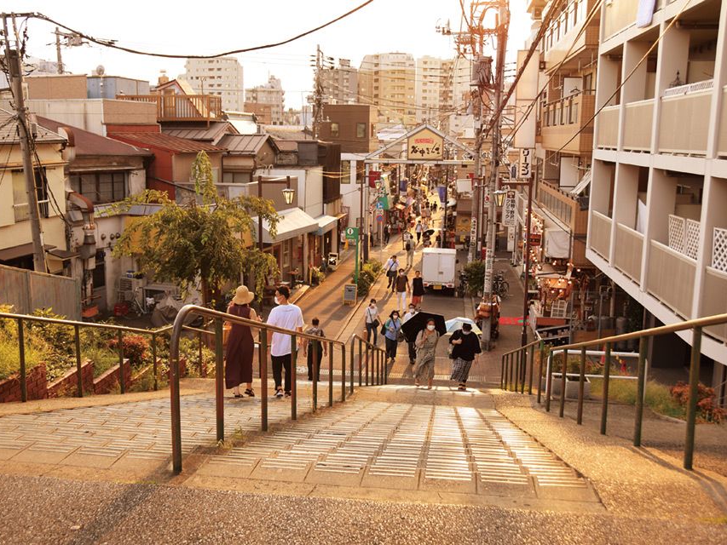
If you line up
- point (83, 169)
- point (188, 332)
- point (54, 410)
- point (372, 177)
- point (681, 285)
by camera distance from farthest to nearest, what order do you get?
point (372, 177), point (83, 169), point (188, 332), point (681, 285), point (54, 410)

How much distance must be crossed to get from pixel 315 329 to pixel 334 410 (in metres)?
5.13

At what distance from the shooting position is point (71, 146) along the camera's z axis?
21.2 metres

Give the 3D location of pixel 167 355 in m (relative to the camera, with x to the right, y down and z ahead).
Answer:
(-3.21, 1.36, 10.92)

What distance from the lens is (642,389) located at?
17.1 feet

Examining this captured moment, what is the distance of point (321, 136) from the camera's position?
209 ft

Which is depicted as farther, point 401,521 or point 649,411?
point 649,411

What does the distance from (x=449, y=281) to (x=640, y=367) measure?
26.4m

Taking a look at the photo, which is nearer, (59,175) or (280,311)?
(280,311)

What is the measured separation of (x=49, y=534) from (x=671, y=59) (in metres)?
12.8

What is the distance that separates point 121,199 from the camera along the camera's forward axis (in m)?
25.0

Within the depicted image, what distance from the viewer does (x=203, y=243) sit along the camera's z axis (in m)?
16.9

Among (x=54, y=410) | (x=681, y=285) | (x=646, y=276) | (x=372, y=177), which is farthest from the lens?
(x=372, y=177)

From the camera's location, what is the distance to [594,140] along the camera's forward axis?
17.5 meters

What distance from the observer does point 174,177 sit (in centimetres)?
2661

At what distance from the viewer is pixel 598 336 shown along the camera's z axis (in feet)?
58.2

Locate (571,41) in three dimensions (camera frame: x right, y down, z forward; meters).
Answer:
(6.65, -7.41, 21.68)

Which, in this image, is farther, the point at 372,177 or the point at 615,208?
the point at 372,177

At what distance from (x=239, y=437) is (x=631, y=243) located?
37.3ft

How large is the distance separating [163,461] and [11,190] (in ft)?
57.2

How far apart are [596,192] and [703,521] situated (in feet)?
51.0

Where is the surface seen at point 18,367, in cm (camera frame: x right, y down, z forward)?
(-375, 103, 721)

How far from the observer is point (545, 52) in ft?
93.1
